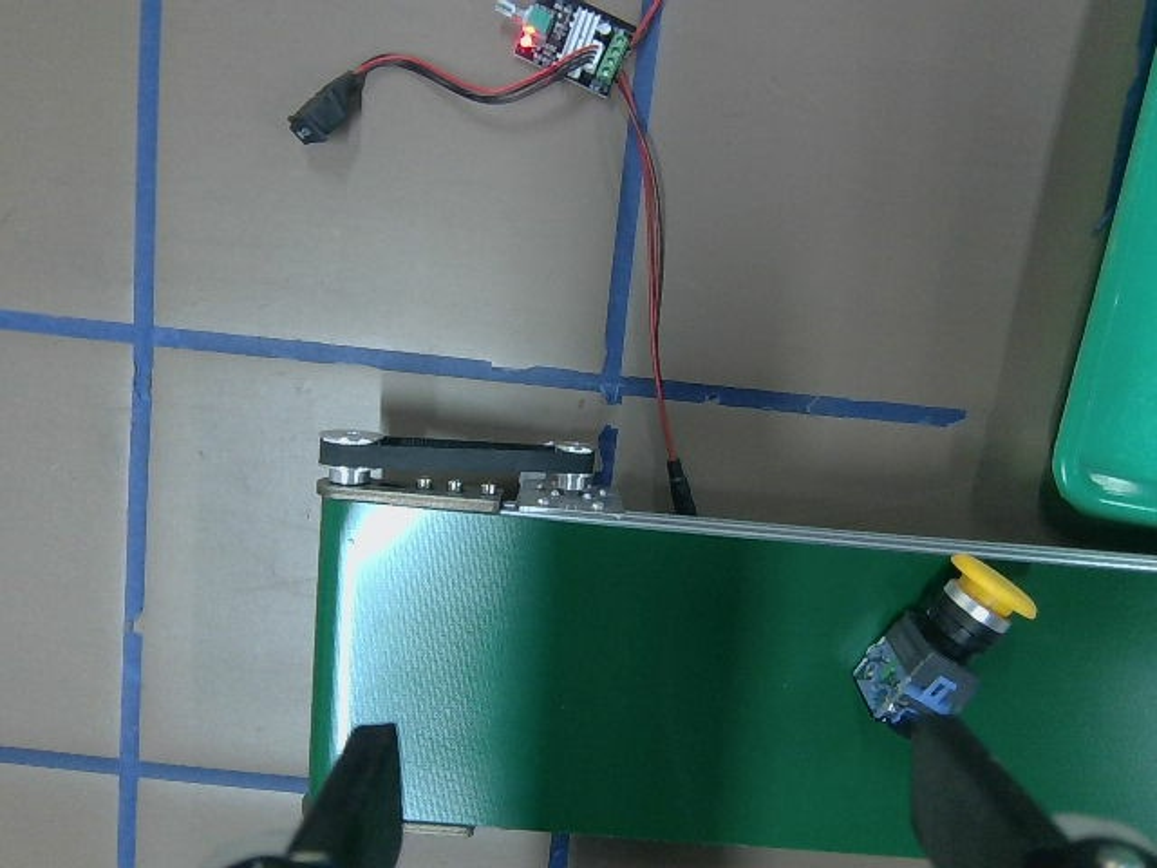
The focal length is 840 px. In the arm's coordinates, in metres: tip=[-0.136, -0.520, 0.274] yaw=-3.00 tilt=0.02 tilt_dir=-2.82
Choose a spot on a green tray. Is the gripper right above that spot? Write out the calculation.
Green tray: pixel (1107, 442)
Going straight down, the gripper lands at: (604, 516)
Error right in the picture ≈ 0.263 m
Error up in the picture ≈ 0.020 m
Picture right, in the arm's axes = (cos(yaw), sin(yaw)) = (cos(-3.00), sin(-3.00)) = (-0.990, -0.141)
Picture up, in the arm's axes = (-sin(yaw), cos(yaw)) = (0.141, -0.990)
Move = error right × picture right + error up × picture up = 0.263 × (-0.990, -0.141) + 0.020 × (0.141, -0.990) = (-0.258, -0.057) m
Goal = tip + move = (-0.136, -0.520) + (-0.258, -0.057) = (-0.394, -0.577) m
Distance to move = √((-0.258)² + (-0.057)²) = 0.264 m
Lined up (within 0.02 m)? 0.264 ≥ 0.02, so no
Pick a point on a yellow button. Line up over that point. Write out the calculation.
Yellow button: pixel (982, 583)
Going straight down, the gripper lands at: (604, 516)
Error right in the picture ≈ 0.158 m
Error up in the picture ≈ -0.028 m
Picture right, in the arm's axes = (cos(yaw), sin(yaw)) = (cos(-3.00), sin(-3.00)) = (-0.990, -0.141)
Picture up, in the arm's axes = (-sin(yaw), cos(yaw)) = (0.141, -0.990)
Move = error right × picture right + error up × picture up = 0.158 × (-0.990, -0.141) + (-0.028) × (0.141, -0.990) = (-0.160, 0.005) m
Goal = tip + move = (-0.136, -0.520) + (-0.160, 0.005) = (-0.296, -0.515) m
Distance to move = √((-0.160)² + 0.005²) = 0.160 m
Lined up to begin with (within 0.02 m)? 0.160 ≥ 0.02, so no
